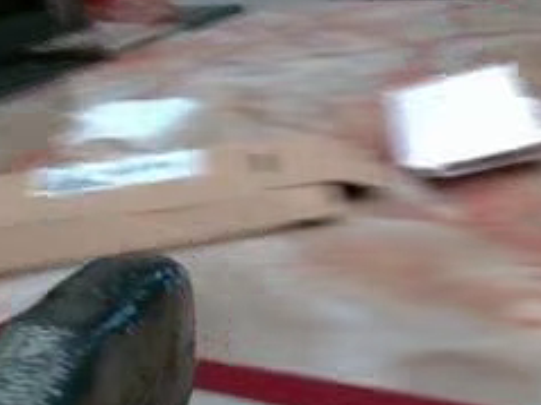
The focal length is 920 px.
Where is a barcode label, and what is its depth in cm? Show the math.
Pixel: (89, 177)
Edge pixels: (32, 184), (204, 161)
Span in pixels = √((204 − 32)² + (184 − 161)²) = 174 px
Actual span ≈ 10.5 cm
Depth = focal length × actual span ÷ span in pixels = 920 × 10.5 ÷ 174 = 55.5 cm
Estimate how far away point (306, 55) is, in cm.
89.5
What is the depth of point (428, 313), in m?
0.390
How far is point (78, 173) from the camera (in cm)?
57.2
